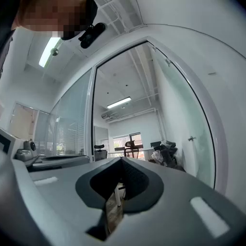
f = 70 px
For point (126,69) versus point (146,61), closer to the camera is point (146,61).
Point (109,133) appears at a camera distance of 5.37 m.
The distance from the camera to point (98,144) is 4.21 m.
